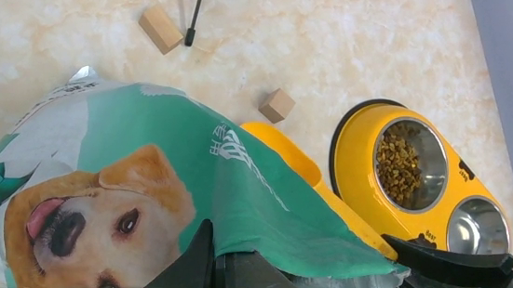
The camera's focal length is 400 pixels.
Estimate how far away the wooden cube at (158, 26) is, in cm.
46.1
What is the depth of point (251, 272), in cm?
9.3
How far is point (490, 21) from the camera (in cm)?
72.8
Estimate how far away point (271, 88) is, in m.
0.553
